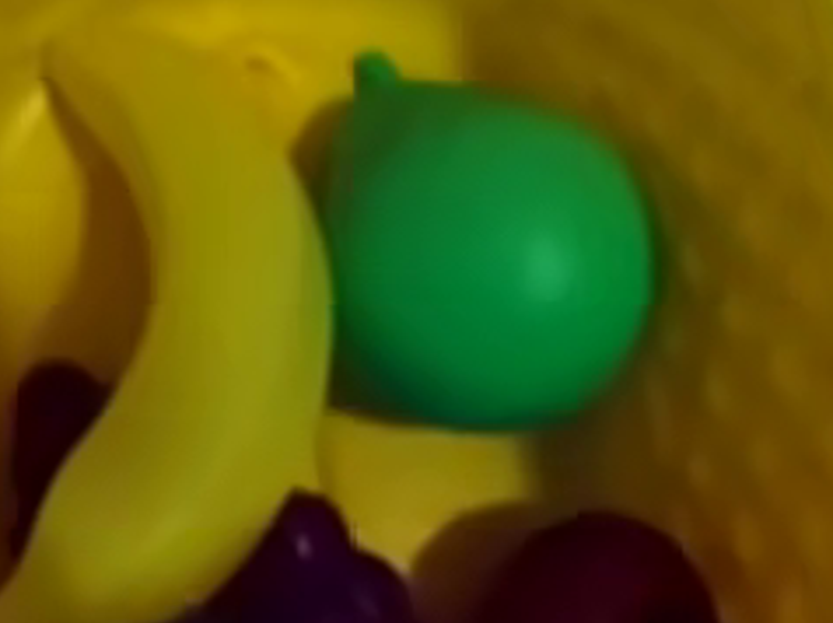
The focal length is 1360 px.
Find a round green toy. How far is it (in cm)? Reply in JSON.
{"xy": [488, 225], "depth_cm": 25.7}
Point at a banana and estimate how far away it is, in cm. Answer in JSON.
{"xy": [218, 173], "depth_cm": 26.3}
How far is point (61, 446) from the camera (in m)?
0.26
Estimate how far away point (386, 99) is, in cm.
27.7
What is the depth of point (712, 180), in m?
0.26
